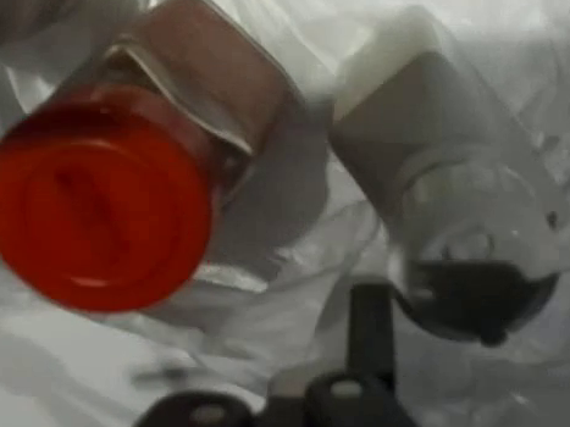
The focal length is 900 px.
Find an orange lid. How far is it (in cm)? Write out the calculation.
Pixel: (95, 182)
Endpoints: (97, 107), (97, 311)
Size in the image = 311 - 107 = 204 px
Real size: about 4.0 cm
Depth = focal length * real size / size in the image = 900 * 4.0 / 204 = 17.6 cm
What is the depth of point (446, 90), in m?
0.188
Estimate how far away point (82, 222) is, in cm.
16.9
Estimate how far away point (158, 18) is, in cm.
21.6
